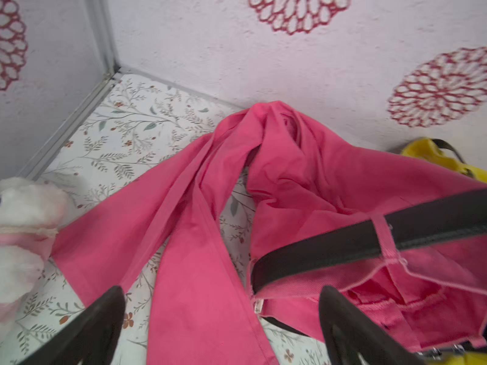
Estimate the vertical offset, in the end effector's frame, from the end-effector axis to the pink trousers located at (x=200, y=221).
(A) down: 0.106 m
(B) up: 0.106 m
(A) down: 0.106 m
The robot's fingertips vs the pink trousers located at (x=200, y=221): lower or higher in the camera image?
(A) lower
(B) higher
(A) lower
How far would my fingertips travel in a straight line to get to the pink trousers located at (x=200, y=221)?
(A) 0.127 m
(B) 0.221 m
(B) 0.221 m
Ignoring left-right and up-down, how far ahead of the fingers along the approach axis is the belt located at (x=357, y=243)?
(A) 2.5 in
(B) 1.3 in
(A) 2.5 in
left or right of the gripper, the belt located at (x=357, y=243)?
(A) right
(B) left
(A) right
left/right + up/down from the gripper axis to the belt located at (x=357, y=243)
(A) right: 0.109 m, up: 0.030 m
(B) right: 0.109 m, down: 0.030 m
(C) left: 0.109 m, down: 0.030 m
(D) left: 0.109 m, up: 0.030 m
(B) right: 0.109 m, down: 0.030 m
